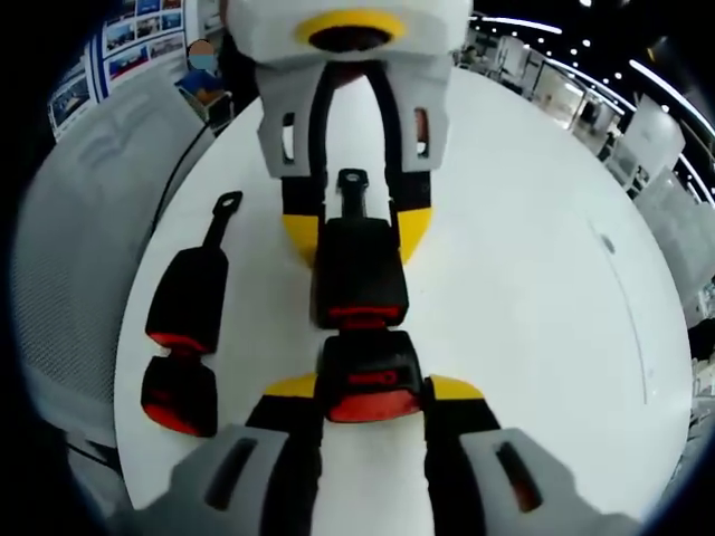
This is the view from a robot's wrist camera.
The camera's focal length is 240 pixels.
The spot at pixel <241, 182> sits 21.4 cm from the camera.
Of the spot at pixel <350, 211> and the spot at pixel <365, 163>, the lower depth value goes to the spot at pixel <350, 211>.
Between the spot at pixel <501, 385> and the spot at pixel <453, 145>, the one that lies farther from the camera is the spot at pixel <453, 145>.
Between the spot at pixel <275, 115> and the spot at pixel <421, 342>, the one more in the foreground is the spot at pixel <275, 115>.
